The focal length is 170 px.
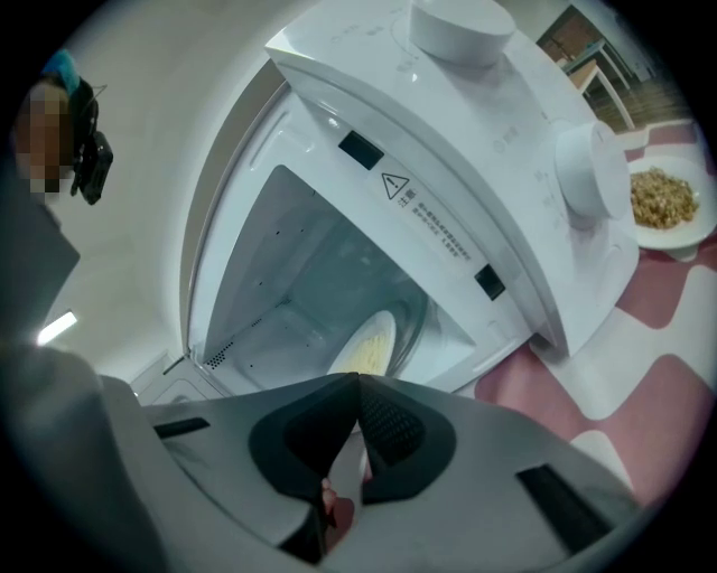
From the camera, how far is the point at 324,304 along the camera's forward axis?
16.01 inches

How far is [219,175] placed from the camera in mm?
80

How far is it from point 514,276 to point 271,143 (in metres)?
0.153

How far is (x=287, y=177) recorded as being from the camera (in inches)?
3.74

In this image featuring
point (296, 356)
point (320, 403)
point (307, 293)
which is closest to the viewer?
point (320, 403)

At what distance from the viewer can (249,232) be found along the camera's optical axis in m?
0.109

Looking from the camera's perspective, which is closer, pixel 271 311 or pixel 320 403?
pixel 320 403

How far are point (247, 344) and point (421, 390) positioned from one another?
301 millimetres

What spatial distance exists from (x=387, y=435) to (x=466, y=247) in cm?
10.7

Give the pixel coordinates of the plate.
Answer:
(364, 341)

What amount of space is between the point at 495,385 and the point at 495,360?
0.023 metres

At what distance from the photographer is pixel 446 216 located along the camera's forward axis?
0.075 metres

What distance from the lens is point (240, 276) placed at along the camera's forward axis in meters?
0.141

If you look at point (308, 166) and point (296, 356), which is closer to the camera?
point (308, 166)

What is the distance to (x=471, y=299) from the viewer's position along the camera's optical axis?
8.7 cm

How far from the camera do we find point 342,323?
1.368 feet

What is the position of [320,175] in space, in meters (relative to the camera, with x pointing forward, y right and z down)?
(0.079, -0.019, -0.059)

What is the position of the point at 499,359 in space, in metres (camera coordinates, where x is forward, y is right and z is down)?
(0.098, 0.105, 0.055)
